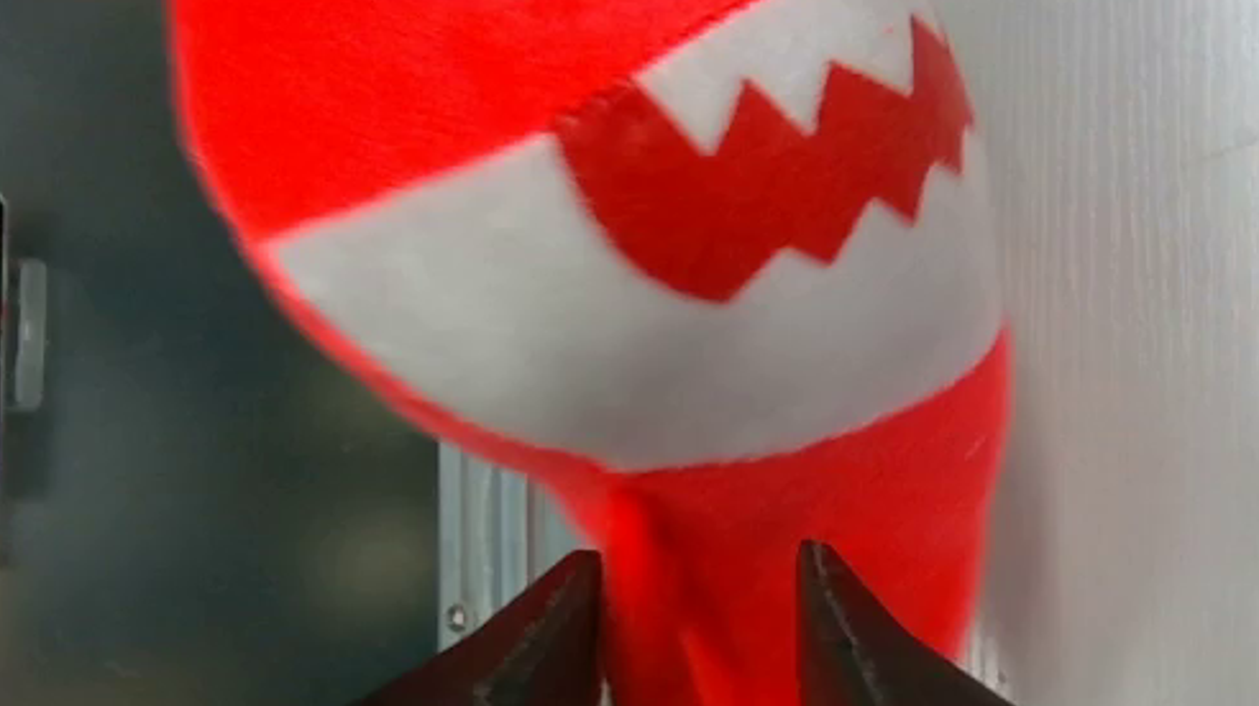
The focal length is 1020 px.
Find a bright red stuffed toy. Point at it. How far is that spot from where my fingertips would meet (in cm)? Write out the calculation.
Where the fingertips would meet: pixel (698, 570), depth: about 14.9 cm
Bright red stuffed toy: pixel (617, 182), depth: about 10.9 cm
Ahead = object depth - fingertip depth = 10.9 - 14.9 = -4.0 cm
Right of the fingertips: about -0.7 cm
Down from the fingertips: about -4.7 cm
Distance = sqrt(ahead^2 + right^2 + down^2) = sqrt((-4.0)^2 + (-0.7)^2 + (-4.7)^2) = 6.2 cm
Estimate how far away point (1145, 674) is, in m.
0.259
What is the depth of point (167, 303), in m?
0.469
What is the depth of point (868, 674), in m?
0.094
